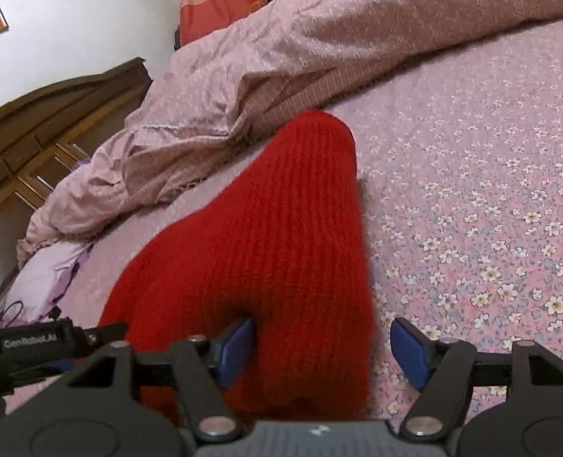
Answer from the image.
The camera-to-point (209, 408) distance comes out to 0.063 meters.
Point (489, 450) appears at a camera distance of 0.042 meters.
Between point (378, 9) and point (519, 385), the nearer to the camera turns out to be point (519, 385).
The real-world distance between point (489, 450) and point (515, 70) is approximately 0.445 meters.
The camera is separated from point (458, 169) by 0.258 meters.
